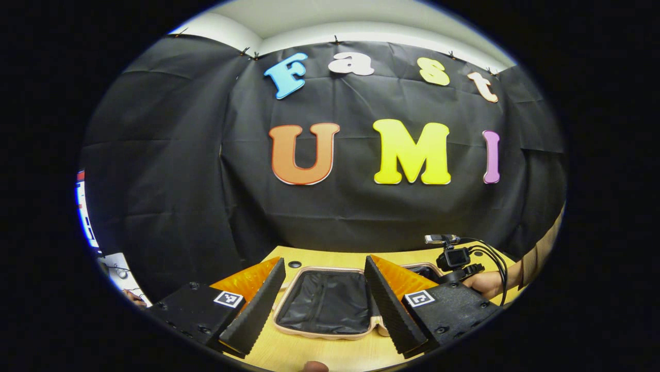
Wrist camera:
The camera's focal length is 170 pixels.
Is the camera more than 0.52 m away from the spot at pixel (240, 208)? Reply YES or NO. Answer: YES
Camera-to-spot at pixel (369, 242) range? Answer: 0.631 m
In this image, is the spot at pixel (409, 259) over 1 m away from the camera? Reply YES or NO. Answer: NO
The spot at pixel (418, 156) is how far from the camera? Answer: 0.570 m
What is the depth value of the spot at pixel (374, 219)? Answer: 0.619 m
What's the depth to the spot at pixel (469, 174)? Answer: 0.534 m
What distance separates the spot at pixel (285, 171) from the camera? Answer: 0.654 m
